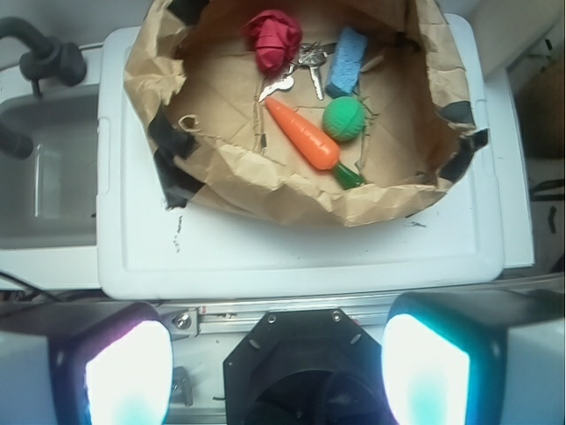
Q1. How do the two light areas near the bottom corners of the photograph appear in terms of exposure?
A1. Very bright and overexposed

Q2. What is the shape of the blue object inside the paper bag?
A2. A rectangular block

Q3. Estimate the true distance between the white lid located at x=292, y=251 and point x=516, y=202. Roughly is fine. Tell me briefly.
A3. Just about 25 centimeters.

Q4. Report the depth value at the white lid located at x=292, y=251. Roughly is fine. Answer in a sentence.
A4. It's 29 centimeters away.

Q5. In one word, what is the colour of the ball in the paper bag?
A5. Green

